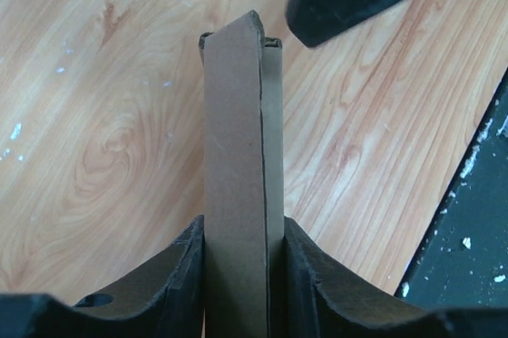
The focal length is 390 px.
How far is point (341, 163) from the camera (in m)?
0.211
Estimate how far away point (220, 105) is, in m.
0.117
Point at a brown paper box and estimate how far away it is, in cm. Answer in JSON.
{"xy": [241, 55], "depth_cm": 11.4}
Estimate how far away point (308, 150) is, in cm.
21.0
